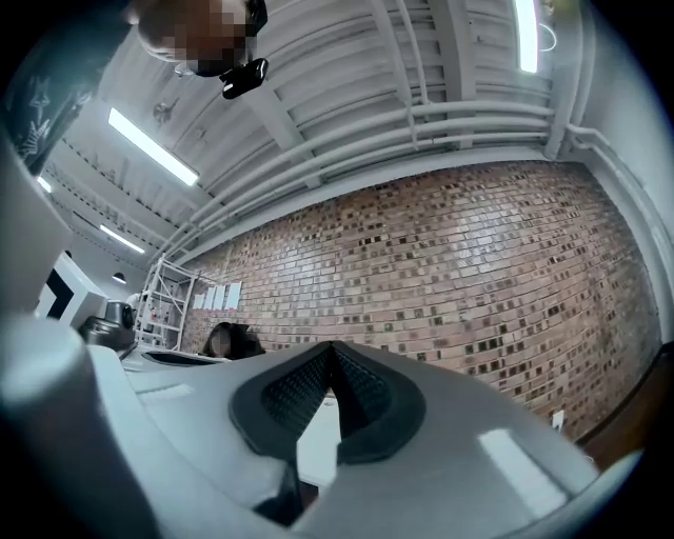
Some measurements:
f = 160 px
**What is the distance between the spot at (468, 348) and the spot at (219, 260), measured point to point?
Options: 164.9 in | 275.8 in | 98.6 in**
98.6 in

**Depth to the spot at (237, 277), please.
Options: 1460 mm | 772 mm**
1460 mm

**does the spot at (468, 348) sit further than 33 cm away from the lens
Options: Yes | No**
Yes

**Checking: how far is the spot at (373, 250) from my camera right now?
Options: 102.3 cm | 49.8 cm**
102.3 cm

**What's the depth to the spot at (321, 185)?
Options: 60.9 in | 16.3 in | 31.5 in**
60.9 in

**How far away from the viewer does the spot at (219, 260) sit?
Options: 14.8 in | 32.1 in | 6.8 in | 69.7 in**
69.7 in

